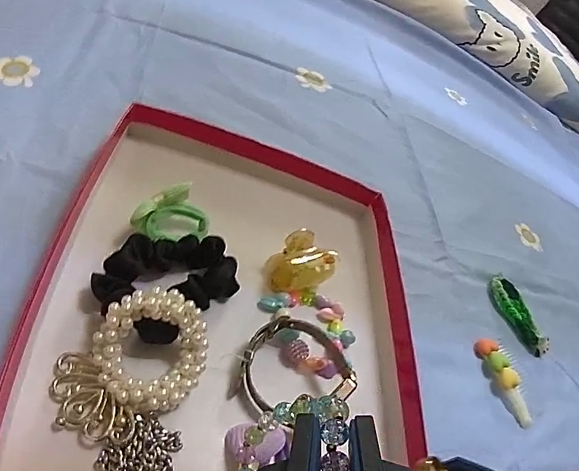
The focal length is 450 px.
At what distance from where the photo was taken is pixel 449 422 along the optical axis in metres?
0.27

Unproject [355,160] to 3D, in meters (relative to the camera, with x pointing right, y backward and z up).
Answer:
(0.062, -0.429, 0.073)

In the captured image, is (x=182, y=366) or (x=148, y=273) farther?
(x=148, y=273)

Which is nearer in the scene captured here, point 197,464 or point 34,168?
point 197,464

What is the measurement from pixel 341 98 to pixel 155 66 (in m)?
0.21

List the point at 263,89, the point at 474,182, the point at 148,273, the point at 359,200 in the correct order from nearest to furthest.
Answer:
the point at 148,273 → the point at 359,200 → the point at 263,89 → the point at 474,182

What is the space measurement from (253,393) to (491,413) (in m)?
0.19

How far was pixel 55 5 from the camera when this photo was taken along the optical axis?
38.8 cm

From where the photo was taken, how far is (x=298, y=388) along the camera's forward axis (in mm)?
241

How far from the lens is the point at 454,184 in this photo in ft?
1.64

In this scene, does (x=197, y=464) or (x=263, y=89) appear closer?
(x=197, y=464)

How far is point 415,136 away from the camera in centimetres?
52.9

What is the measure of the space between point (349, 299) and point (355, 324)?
0.02 meters

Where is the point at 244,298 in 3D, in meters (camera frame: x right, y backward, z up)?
(-0.027, -0.268, -0.037)

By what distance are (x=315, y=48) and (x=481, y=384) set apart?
45.5 centimetres

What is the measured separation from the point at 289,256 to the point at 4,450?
193 mm

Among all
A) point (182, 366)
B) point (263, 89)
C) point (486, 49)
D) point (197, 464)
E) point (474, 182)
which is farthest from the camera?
point (486, 49)

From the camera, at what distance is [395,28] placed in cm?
79.7

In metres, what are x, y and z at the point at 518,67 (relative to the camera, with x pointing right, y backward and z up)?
(0.538, -0.949, 0.434)

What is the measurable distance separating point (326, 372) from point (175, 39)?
14.37 inches

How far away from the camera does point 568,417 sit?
1.097 feet

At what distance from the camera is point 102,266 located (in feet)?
0.78

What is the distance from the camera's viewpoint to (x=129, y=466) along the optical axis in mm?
167
